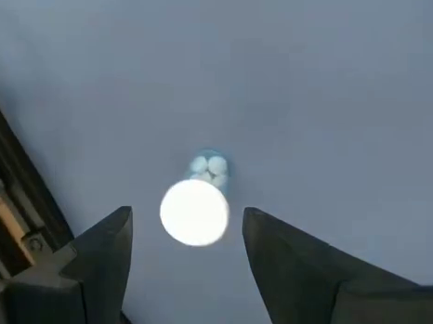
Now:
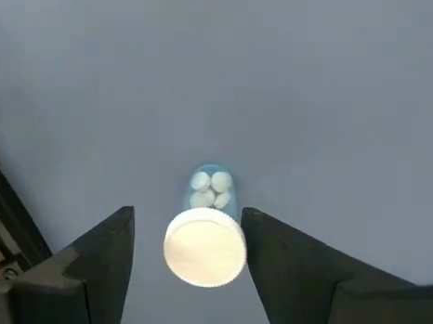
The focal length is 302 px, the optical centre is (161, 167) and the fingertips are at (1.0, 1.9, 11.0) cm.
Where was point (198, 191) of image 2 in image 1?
[196, 173]
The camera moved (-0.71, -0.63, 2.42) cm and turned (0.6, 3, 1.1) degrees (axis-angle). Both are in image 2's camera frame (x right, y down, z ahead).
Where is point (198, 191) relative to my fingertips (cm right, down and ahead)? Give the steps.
Same point in image 1: (196, 173)
Lens distortion: small
Corrected for the turn = (196, 173) rotated by (-0.6, -3, -1.1) degrees = (180, 176)
Parallax in x = 180 - 198 = -18 px
Pixels from centre = 180 - 161 = 19 px
Depth = (focal length · move right - pixels from centre · move ahead) / parallax = (302 · (-0.71) - 19 · 2.42) / (-18) = (-214.42 - 45.98) / (-18) = -260.4 / (-18) = 14.5 cm
Right of the camera = (x - centre x) · depth / focal length = (198 - 161) · 14.5 / 302 = 1.8 cm
Down from the camera = (y - centre y) · depth / focal length = (191 - 167) · 14.5 / 302 = 1.2 cm
From the fingertips = (right, down, depth) - fingertips = (1.8, 1.2, 14.5) - (1.0, 1.9, 11.0) = (0.8, -0.7, 3.5) cm
Between the fingers? no
